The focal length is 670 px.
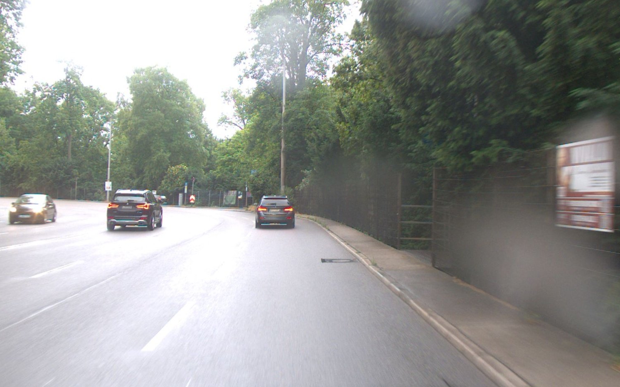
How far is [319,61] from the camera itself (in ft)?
175

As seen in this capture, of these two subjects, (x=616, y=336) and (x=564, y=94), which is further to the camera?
(x=564, y=94)

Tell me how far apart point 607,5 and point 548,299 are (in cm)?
358

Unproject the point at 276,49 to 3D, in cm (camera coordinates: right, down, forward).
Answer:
(-258, -1070, 5224)

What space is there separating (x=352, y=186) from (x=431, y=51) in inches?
794

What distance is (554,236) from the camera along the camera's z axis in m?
8.27

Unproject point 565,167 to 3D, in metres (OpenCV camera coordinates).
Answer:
(2.78, -0.27, 7.30)

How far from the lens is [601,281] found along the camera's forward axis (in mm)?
7031

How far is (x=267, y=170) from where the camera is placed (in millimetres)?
57973

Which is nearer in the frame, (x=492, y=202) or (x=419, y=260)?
(x=492, y=202)

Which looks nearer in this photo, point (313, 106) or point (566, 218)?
point (566, 218)

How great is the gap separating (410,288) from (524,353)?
4.33 metres

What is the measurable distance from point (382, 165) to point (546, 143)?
38.6 feet

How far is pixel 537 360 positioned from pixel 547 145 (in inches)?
155

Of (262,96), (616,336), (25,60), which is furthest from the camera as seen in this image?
(262,96)

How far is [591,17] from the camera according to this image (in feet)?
25.7

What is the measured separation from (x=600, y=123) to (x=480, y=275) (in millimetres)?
3152

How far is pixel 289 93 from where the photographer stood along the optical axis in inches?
2227

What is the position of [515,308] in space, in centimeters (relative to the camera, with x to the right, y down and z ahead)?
(256, 137, 841)

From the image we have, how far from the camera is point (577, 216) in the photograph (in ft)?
26.8

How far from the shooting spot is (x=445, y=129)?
12.0 m

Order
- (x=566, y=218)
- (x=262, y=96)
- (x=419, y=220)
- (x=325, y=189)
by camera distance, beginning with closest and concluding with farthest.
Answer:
(x=566, y=218)
(x=419, y=220)
(x=325, y=189)
(x=262, y=96)

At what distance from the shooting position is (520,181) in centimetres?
863
